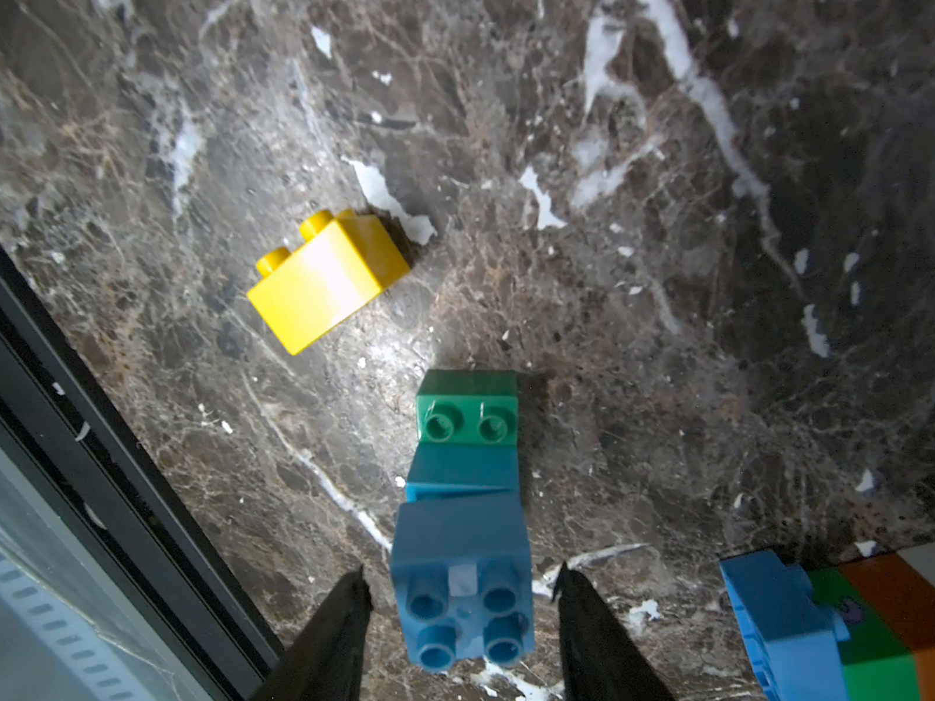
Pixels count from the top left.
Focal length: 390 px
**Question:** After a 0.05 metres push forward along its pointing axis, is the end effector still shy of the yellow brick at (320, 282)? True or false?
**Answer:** False.

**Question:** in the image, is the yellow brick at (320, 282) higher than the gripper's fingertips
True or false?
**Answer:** True.

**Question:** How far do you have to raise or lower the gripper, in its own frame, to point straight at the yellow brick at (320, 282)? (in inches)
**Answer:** 2.4 inches up.

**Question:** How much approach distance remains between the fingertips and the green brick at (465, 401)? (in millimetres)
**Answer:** 38 millimetres.

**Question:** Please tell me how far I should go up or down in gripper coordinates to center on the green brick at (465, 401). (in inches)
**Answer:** 1.0 inches up.

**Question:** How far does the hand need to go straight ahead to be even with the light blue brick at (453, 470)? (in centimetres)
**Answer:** 2.4 centimetres.

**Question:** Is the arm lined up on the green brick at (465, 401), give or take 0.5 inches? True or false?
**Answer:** False.

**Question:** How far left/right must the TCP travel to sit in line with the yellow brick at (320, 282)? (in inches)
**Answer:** 1.4 inches left.

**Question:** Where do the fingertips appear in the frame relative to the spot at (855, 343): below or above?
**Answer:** Below.

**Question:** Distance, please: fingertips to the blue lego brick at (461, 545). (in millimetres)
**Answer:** 15 millimetres.

